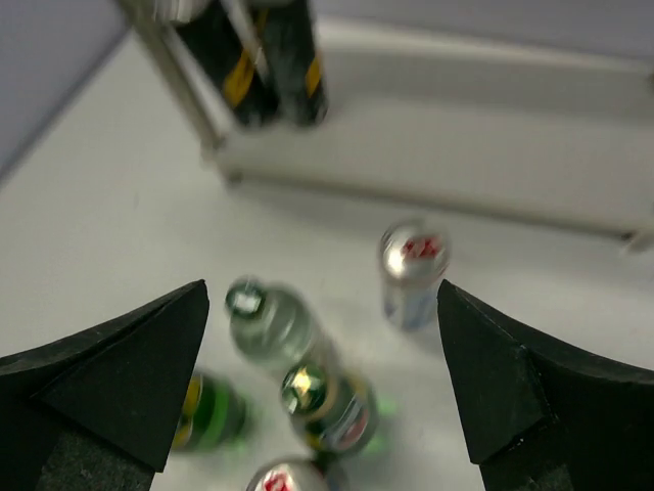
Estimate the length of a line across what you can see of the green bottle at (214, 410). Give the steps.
True span: about 5.9 cm
Endpoints: (204, 449), (223, 382)
Span in pixels = sqrt((223 - 204)^2 + (449 - 382)^2) = 70 px
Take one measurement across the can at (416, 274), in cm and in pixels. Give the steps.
True span: about 4.7 cm
Endpoints: (381, 274), (442, 274)
Span in pixels = 442 - 381 = 61 px
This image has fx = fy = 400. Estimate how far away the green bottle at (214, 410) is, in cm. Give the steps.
Depth = focal length * true span / span in pixels = 400 * 5.9 / 70 = 33.7 cm
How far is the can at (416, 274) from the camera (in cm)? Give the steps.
Depth = focal length * true span / span in pixels = 400 * 4.7 / 61 = 30.8 cm
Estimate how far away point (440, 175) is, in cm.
42.2
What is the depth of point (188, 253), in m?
0.496
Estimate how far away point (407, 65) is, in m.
0.514
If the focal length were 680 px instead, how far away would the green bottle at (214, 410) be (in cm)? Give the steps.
Depth = focal length * true span / span in pixels = 680 * 5.9 / 70 = 57.3 cm
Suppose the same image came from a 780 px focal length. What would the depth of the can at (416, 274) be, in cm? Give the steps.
Depth = focal length * true span / span in pixels = 780 * 4.7 / 61 = 60.1 cm
